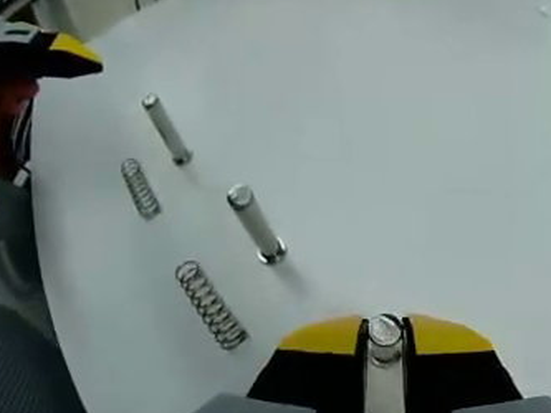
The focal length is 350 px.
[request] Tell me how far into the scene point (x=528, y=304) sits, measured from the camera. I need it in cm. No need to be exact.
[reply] 14 cm.
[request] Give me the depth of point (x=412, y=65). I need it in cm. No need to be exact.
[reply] 26 cm.
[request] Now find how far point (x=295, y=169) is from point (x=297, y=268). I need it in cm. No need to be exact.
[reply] 7 cm.
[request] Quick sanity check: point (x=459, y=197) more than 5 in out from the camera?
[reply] Yes.
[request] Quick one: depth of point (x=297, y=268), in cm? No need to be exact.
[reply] 19 cm.
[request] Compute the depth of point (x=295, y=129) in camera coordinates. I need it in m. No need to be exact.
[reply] 0.25 m.
